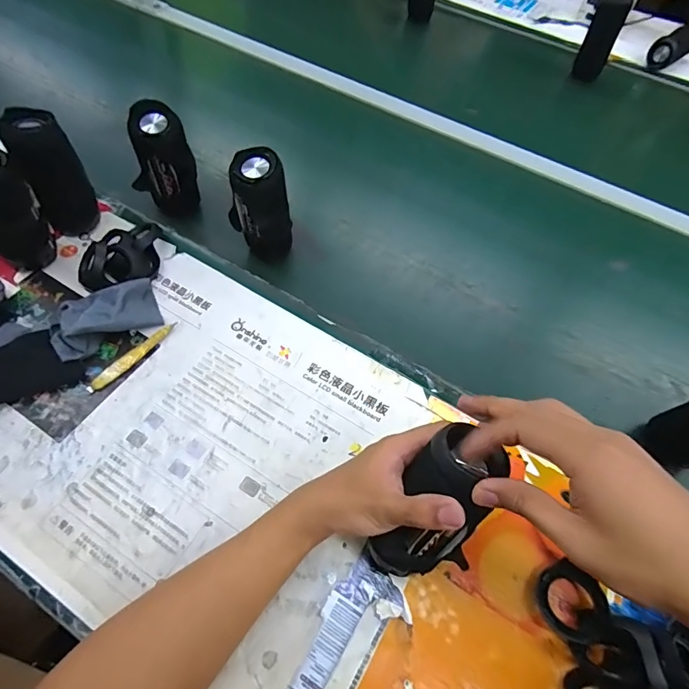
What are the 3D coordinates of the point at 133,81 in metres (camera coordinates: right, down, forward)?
(-0.530, -0.661, 1.065)

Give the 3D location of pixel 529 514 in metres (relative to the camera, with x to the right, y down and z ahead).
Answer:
(0.116, 0.106, 0.266)

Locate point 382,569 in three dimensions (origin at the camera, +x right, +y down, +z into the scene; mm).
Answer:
(36, 213, 402)

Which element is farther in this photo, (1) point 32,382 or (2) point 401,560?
(1) point 32,382

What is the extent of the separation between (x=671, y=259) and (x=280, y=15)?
1289mm

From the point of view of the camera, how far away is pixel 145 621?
316 mm

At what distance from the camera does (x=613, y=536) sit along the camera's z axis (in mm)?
232

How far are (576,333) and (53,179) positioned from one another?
0.719m

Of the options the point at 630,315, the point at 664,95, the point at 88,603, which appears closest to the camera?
the point at 88,603

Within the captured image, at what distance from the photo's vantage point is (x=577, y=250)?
0.678 metres

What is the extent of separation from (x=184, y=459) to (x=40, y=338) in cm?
22.7

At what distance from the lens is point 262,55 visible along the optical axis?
2.935 feet

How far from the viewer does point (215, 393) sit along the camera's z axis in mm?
488

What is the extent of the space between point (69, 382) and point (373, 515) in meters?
0.379

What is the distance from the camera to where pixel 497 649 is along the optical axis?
37.9 centimetres

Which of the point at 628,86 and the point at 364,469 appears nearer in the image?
the point at 364,469

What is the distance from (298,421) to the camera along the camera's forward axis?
1.574 feet

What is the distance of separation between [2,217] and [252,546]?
0.499m

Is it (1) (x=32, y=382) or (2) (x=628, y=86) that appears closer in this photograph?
(1) (x=32, y=382)

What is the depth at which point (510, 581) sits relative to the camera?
0.407m

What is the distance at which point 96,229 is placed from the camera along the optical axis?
0.609 m

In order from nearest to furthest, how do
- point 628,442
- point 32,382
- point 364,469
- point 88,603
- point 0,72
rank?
point 628,442
point 364,469
point 88,603
point 32,382
point 0,72

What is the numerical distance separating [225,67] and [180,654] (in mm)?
1357
